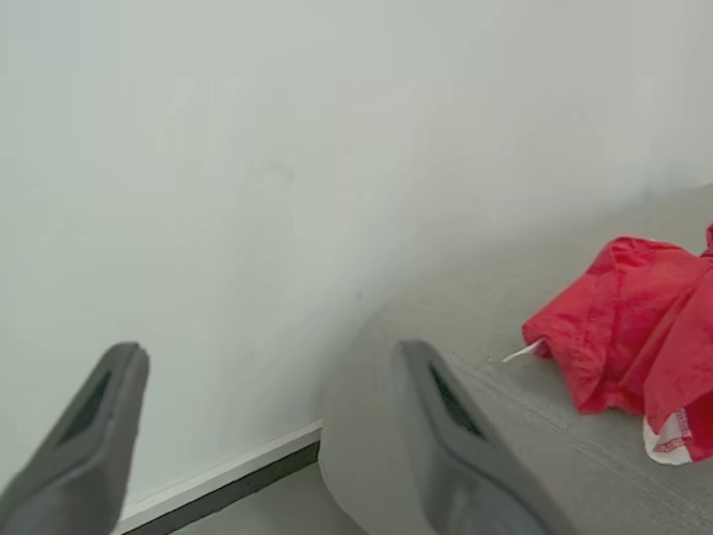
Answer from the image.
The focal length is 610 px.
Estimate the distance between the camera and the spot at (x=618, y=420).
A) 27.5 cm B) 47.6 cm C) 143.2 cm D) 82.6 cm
B
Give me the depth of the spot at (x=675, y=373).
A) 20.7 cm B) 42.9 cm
B
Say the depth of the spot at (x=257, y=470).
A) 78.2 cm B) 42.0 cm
A
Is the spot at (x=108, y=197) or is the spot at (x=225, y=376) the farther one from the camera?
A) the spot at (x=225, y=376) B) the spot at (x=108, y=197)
A
